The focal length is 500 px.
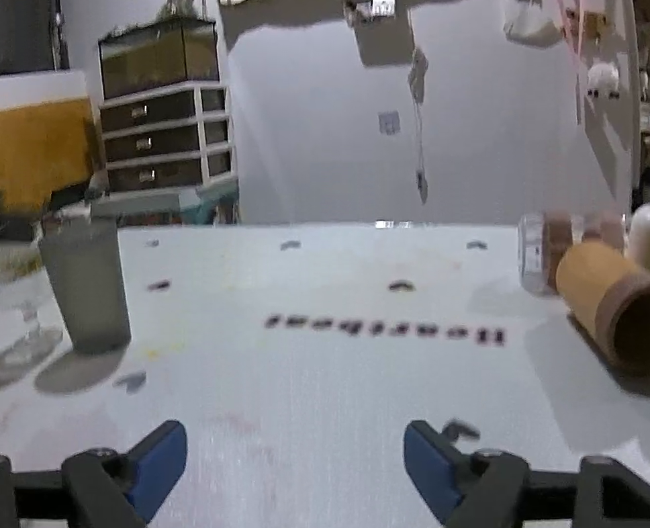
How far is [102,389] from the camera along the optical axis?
0.36 m

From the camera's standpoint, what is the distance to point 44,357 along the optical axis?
41.9 centimetres

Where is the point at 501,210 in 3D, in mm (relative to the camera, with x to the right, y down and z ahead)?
(470, -147, 1264)

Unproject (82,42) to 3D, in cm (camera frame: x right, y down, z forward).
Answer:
(-82.9, -79.4, 147.4)

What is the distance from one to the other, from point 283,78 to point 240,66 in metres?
0.14

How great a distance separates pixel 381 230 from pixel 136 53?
0.99 m

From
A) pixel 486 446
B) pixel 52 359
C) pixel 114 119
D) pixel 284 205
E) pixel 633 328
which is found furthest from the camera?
pixel 284 205

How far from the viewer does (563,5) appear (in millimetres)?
1021

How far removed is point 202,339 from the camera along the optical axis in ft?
1.43

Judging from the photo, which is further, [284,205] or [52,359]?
[284,205]

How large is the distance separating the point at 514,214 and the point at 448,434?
1.09 meters

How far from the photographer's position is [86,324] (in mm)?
413

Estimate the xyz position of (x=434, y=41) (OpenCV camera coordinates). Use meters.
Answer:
(0.285, -0.579, 1.180)

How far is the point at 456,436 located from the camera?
0.924 feet

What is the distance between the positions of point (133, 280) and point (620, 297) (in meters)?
0.55

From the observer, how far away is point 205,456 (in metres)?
0.28

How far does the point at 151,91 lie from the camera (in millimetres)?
1233

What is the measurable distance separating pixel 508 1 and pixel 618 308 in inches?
42.39

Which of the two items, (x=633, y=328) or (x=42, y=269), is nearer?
(x=633, y=328)

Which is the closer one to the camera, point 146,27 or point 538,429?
point 538,429

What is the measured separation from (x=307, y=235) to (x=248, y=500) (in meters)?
0.52

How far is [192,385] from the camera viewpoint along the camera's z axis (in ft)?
1.19

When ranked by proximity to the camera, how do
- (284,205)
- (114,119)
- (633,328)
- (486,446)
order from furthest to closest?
(284,205), (114,119), (633,328), (486,446)
